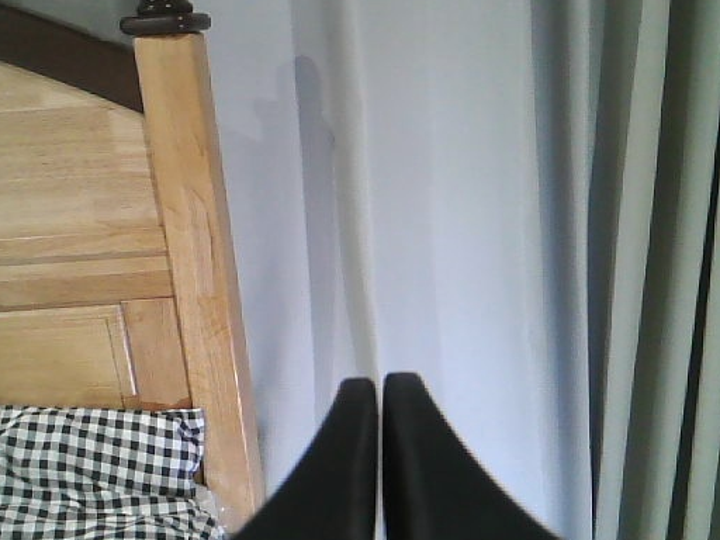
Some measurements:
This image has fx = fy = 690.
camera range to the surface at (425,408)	10 centimeters
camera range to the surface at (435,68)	85 centimeters
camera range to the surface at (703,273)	101 centimeters
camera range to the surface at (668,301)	104 centimeters
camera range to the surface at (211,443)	88 centimeters
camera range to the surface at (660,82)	92 centimeters
